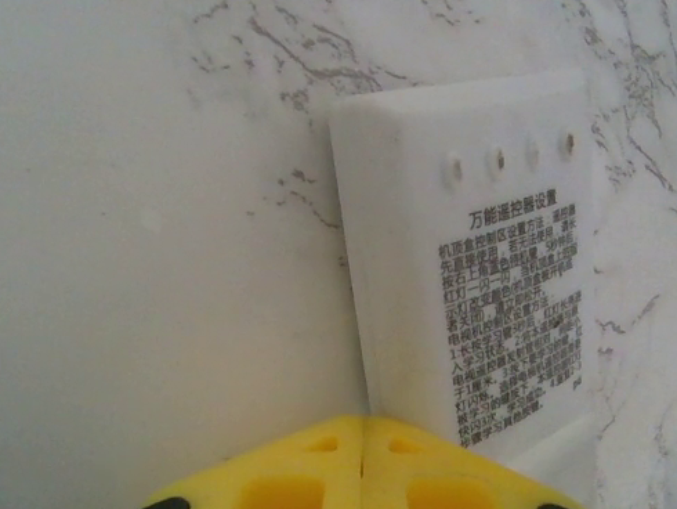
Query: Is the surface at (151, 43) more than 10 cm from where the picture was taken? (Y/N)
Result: N.
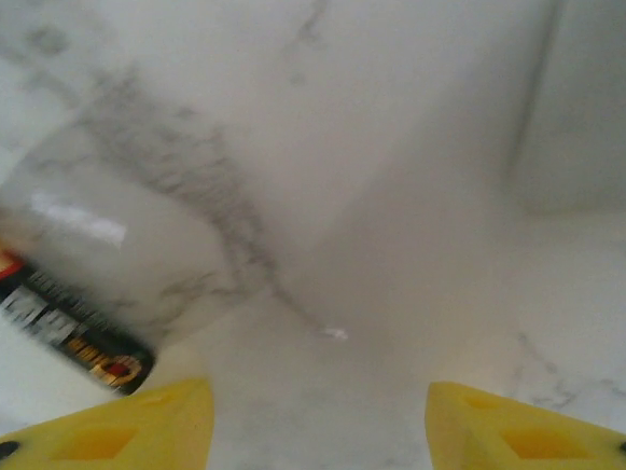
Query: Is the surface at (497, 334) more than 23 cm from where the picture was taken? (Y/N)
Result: N.
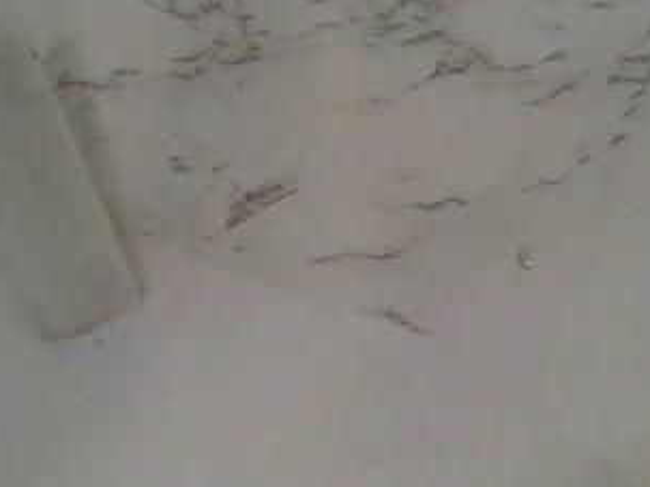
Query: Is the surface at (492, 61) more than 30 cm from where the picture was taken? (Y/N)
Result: N.
